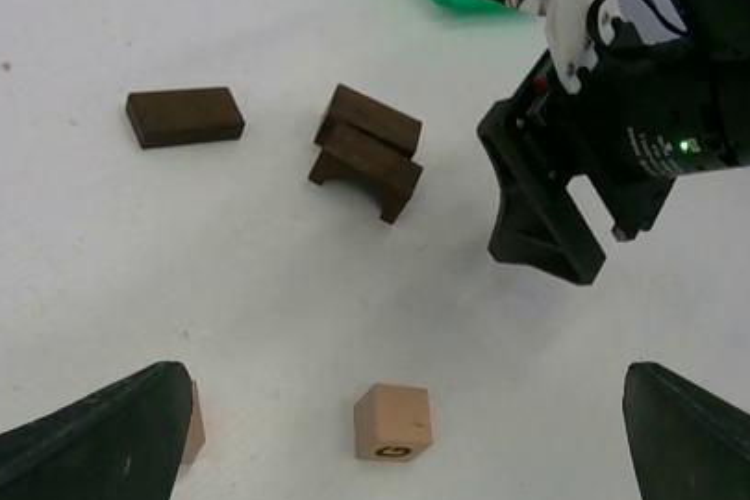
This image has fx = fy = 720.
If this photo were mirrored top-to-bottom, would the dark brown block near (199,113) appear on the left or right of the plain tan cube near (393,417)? Left.
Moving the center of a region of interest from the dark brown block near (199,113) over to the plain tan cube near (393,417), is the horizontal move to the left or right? Right.
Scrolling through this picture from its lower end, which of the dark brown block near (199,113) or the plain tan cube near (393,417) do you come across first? The plain tan cube.
